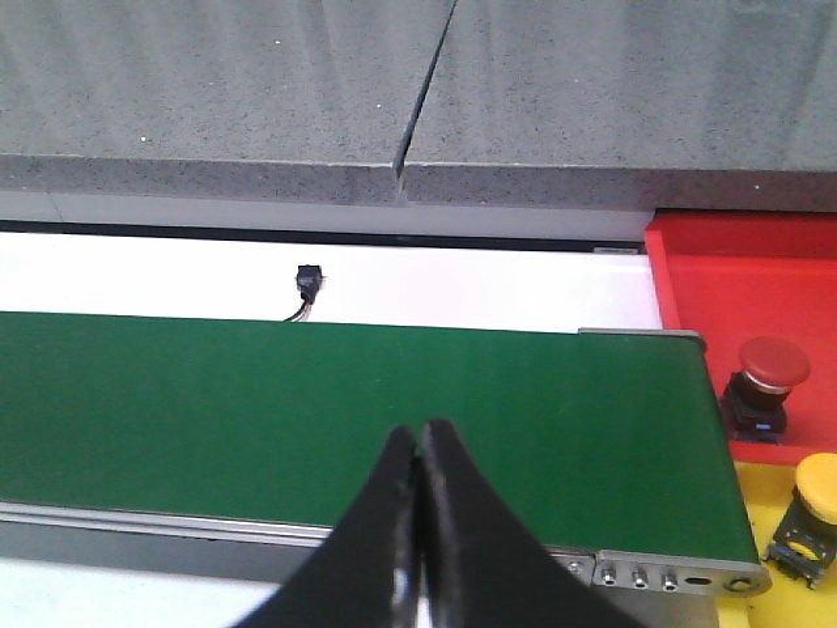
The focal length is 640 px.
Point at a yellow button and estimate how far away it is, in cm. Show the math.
Position in the image: (818, 470)
Opposite edges: (816, 454), (816, 516)
Apparent size = 516 - 454 = 62 px
Actual size: about 3.2 cm
Depth = focal length * actual size / apparent size = 640 * 3.2 / 62 = 33.0 cm
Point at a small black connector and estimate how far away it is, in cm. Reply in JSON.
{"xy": [309, 275], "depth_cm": 57.6}
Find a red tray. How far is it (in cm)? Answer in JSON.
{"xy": [739, 278], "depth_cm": 55.1}
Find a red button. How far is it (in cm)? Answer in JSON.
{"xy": [774, 360], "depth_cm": 38.5}
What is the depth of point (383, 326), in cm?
43.9
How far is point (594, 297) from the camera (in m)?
0.548
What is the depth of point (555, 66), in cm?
67.4
